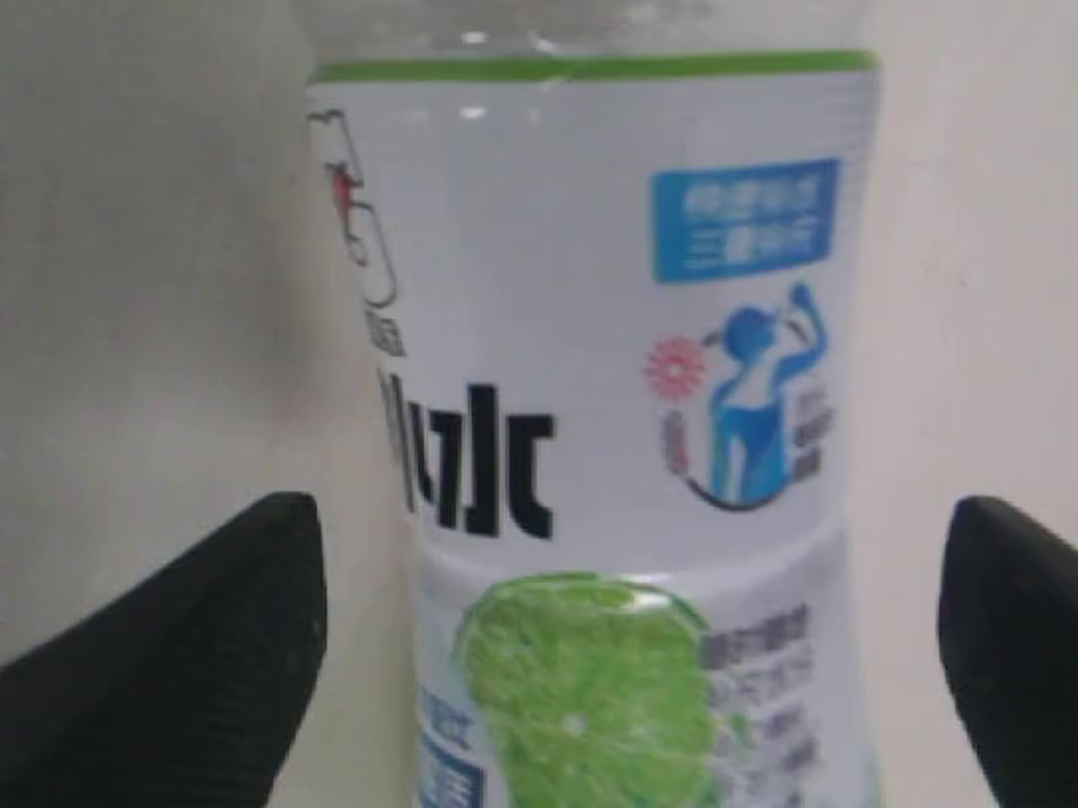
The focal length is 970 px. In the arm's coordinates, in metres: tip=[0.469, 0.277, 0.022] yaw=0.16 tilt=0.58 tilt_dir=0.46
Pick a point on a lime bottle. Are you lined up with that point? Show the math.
Lime bottle: at (595, 353)
Spot straight below the gripper: (643, 567)
Offset right in the image ≈ -0.012 m
Offset up in the image ≈ 0.030 m
Image right, in the arm's axes = (cos(yaw), sin(yaw)) = (cos(0.16), sin(0.16)) = (0.987, 0.159)
Image up, in the arm's axes = (-sin(yaw), cos(yaw)) = (-0.159, 0.987)
Move = offset right × image right + offset up × image up = -0.012 × (0.987, 0.159) + 0.030 × (-0.159, 0.987) = (-0.017, 0.028) m
Goal = tip + move = (0.469, 0.277) + (-0.017, 0.028) = (0.452, 0.305) m
Length of the move = √((-0.017)² + 0.028²) = 0.033 m
Lined up (within 0.02 m)? 0.033 ≥ 0.02, so no
